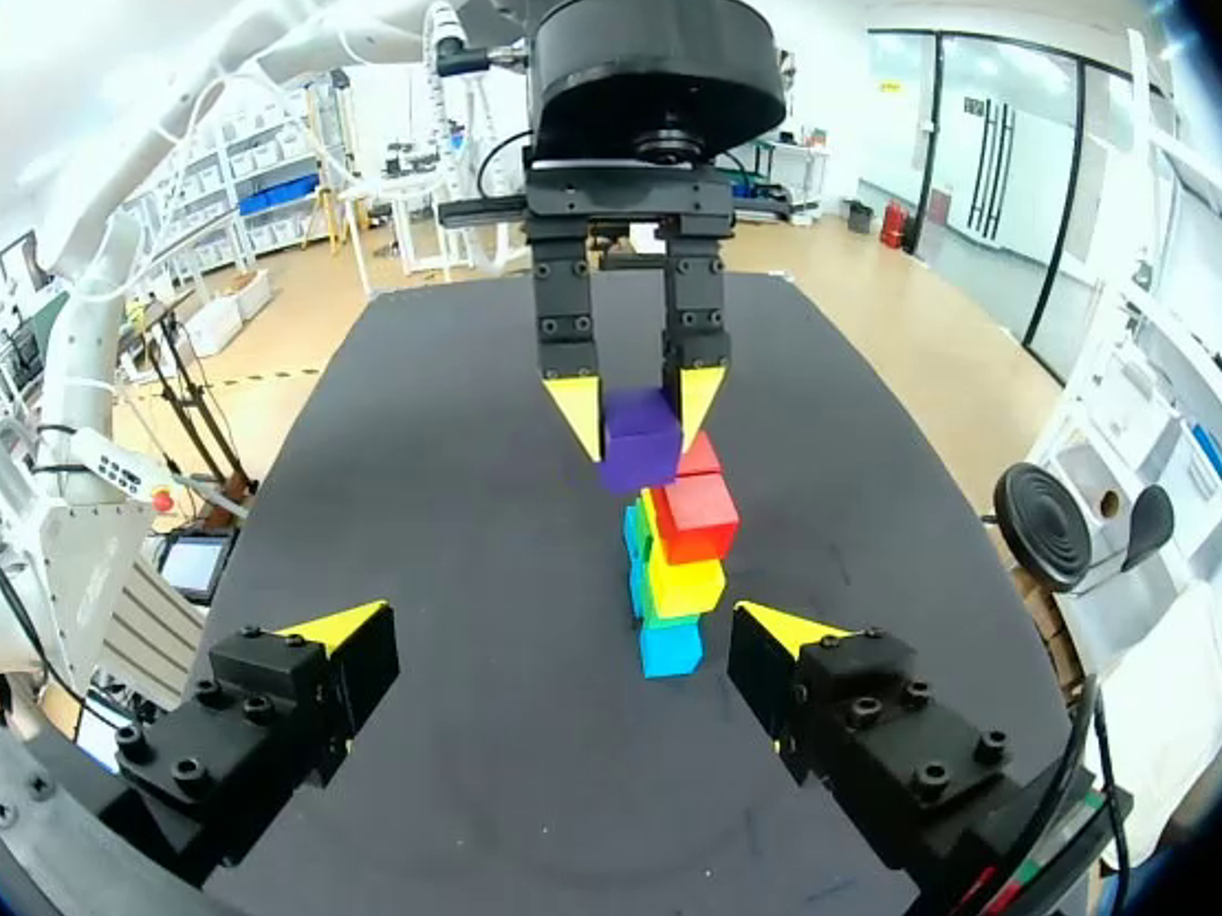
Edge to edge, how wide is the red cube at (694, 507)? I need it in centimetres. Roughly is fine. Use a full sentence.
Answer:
In reality, the red cube at (694, 507) is 3 centimetres wide.
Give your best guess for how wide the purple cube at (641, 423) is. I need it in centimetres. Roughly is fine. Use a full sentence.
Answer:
A gripper closing on the purple cube at (641, 423) needs an opening of about 3 centimetres.
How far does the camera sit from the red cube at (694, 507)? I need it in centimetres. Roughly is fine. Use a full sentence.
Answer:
The distance between the lens and the red cube at (694, 507) is 20 centimetres.
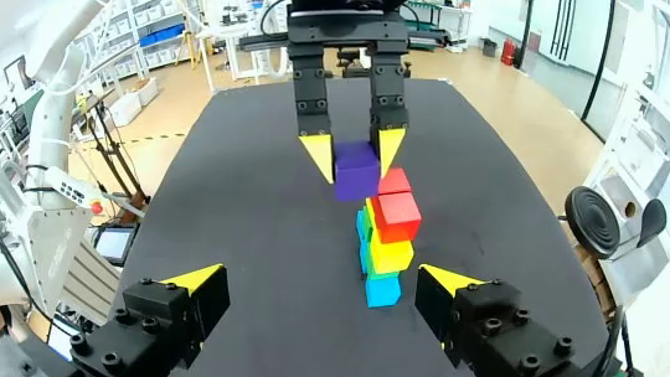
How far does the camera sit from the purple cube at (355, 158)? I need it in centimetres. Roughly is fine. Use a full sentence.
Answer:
The distance between the lens and the purple cube at (355, 158) is 18 centimetres.
